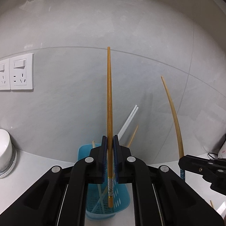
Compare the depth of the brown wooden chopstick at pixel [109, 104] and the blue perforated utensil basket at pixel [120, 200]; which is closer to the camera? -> brown wooden chopstick
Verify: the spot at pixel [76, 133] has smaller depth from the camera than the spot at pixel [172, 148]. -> Yes.
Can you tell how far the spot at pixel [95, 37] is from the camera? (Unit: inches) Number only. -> 6.8
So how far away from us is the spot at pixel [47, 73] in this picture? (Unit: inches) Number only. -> 7.5
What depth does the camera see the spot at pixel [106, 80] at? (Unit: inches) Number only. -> 8.4
